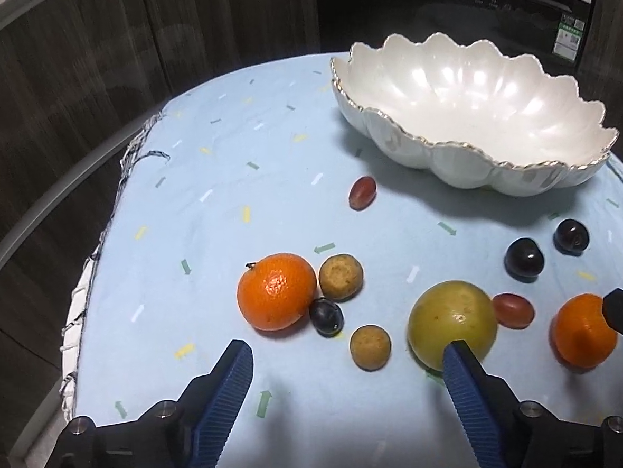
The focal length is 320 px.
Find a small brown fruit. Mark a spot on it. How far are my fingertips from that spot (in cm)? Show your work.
Where the fingertips would meet: pixel (344, 344), depth ≈ 13.1 cm
Small brown fruit: pixel (341, 276), depth ≈ 18.4 cm
Forward = object depth - fingertip depth = 18.4 - 13.1 = 5.3 cm
Right of the fingertips ≈ -0.2 cm
Down from the fingertips ≈ -2.6 cm
Distance = sqrt(forward^2 + right^2 + down^2) = sqrt(5.3^2 + (-0.2)^2 + (-2.6)^2) = 5.9 cm
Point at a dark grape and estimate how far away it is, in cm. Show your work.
Pixel: (326, 316)
Opposite edges: (314, 299), (338, 334)
Apparent size = sqrt((338 - 314)^2 + (334 - 299)^2) = 42 px
Physical size ≈ 2.3 cm
Depth = focal length * physical size / apparent size = 320 * 2.3 / 42 = 17.5 cm
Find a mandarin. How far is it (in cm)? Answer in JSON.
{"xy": [276, 291], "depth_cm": 16.0}
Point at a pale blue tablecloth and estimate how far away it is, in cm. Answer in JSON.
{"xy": [225, 197], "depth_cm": 25.2}
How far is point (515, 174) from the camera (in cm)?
18.2
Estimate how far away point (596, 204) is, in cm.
23.3
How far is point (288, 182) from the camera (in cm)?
26.0
